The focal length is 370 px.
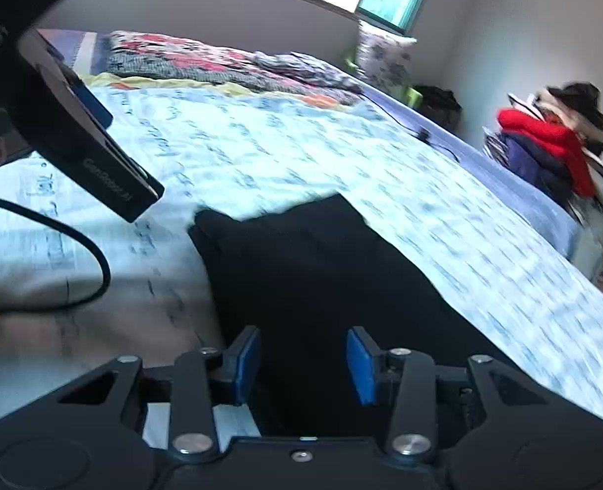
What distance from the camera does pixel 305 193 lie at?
40.4cm

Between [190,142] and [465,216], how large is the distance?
0.438 m

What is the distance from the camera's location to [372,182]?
52.4cm

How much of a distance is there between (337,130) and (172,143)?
41.1 centimetres

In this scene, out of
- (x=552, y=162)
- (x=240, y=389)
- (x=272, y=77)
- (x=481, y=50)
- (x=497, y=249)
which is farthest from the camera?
(x=481, y=50)

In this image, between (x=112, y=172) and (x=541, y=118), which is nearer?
(x=112, y=172)

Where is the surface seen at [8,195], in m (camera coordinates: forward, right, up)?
(0.224, -0.232, 0.041)

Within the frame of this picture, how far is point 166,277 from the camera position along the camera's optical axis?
8.95 inches

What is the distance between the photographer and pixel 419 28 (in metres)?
2.529

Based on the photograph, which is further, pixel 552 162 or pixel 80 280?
pixel 552 162

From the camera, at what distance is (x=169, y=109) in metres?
0.487

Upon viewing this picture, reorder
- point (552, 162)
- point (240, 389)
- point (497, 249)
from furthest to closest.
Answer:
point (552, 162)
point (497, 249)
point (240, 389)

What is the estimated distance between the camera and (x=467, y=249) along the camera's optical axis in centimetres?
46.3

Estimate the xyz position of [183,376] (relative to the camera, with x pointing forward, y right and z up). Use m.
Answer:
(0.080, -0.027, -0.030)

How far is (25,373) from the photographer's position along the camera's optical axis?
0.135 metres

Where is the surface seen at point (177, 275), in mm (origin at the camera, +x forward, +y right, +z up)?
(232, -81, -20)

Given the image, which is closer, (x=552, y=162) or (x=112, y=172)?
(x=112, y=172)

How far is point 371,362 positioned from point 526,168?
6.479 feet

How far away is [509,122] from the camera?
1888 mm

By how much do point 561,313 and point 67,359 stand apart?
54.7 centimetres

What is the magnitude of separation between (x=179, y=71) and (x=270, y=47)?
1.486m

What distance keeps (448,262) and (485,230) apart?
0.209 meters

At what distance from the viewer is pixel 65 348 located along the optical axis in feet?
0.515
